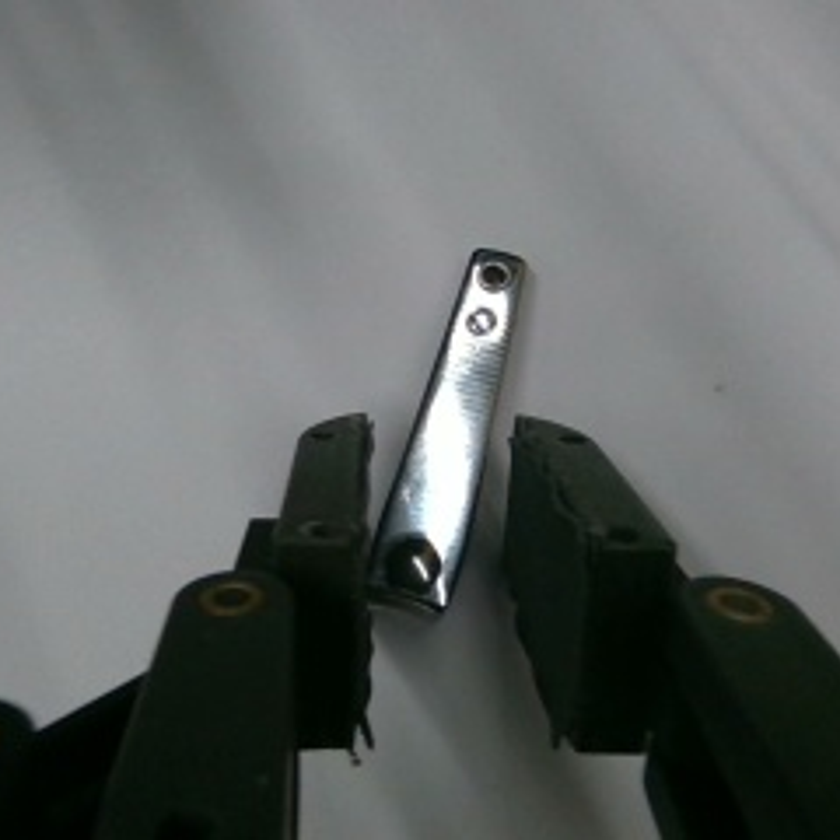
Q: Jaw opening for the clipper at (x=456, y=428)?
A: about 1.1 centimeters
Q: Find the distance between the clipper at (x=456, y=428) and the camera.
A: about 11.0 centimeters
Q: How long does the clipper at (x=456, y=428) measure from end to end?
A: about 5.7 centimeters
